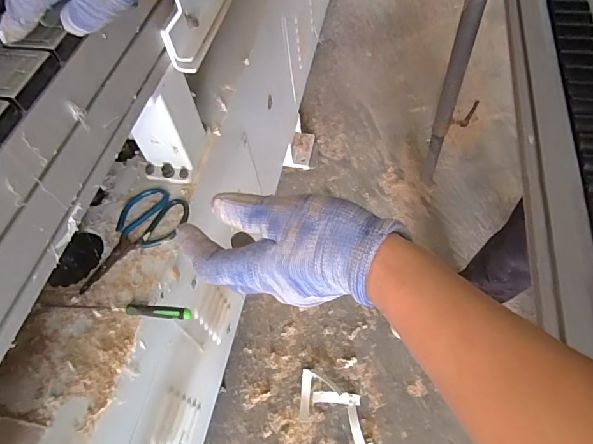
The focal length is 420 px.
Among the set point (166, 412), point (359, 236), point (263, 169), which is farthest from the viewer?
point (263, 169)

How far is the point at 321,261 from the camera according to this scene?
8.83 inches

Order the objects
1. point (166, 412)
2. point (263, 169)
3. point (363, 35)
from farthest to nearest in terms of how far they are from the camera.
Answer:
point (363, 35) → point (263, 169) → point (166, 412)

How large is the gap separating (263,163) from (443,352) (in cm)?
110.2

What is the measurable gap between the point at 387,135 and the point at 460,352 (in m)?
1.384

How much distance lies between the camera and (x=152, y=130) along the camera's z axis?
1.995 feet

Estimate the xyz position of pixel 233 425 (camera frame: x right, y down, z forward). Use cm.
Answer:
(-15.4, 50.1, 104.3)

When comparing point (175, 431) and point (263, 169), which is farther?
point (263, 169)

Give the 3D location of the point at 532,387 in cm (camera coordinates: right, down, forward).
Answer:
(8.9, 6.2, 15.8)

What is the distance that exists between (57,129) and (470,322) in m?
0.389

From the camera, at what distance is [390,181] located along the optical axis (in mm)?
1375

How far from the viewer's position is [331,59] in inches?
66.25

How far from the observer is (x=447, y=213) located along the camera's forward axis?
1317 mm

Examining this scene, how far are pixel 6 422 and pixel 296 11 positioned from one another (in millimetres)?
1149

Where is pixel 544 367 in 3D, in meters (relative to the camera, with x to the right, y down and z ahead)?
(0.096, 0.056, 0.162)

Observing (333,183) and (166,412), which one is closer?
(166,412)

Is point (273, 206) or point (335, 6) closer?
point (273, 206)

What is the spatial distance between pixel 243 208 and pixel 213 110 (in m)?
0.589

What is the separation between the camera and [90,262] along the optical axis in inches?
25.17

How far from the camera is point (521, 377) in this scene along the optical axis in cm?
16.1

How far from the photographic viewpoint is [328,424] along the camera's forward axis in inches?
40.78

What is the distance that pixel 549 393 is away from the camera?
0.155m

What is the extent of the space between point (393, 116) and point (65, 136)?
4.286 ft
